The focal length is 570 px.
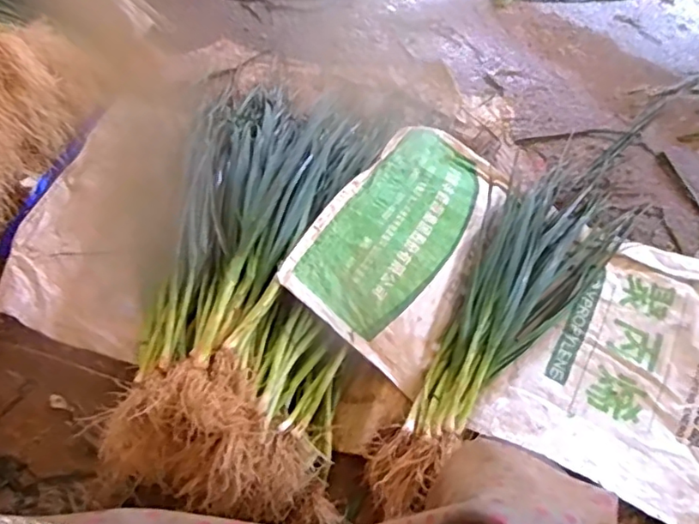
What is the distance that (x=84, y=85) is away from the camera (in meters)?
1.22

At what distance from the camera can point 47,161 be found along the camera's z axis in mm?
1147

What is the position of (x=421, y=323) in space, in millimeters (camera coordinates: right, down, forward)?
(115, 99, 912)

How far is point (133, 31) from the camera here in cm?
146.4

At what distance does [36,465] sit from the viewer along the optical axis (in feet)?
2.80

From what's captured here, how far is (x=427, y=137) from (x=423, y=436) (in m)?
0.61

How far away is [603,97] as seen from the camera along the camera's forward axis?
1411mm

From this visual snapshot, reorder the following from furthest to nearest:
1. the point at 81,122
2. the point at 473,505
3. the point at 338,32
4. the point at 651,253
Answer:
the point at 338,32 > the point at 81,122 > the point at 651,253 > the point at 473,505

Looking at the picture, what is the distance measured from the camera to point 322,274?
0.88 m

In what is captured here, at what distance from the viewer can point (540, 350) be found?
3.159 feet

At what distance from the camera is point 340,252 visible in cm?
91.0

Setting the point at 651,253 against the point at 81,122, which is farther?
the point at 81,122

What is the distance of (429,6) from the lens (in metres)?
1.63

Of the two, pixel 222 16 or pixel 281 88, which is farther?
pixel 222 16

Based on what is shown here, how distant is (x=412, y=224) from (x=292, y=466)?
1.464 feet

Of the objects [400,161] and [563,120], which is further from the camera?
[563,120]

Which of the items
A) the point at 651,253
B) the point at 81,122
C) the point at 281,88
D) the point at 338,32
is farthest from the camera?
the point at 338,32

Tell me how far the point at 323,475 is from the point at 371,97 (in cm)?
86.9

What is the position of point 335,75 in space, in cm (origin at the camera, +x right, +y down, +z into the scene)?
(-3.4, -45.8, 140.7)

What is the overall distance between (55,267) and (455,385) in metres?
0.74

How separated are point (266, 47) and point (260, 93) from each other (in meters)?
0.23

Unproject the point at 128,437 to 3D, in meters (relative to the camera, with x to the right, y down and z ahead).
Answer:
(-0.289, 0.230, 0.743)

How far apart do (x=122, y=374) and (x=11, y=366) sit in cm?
18.9
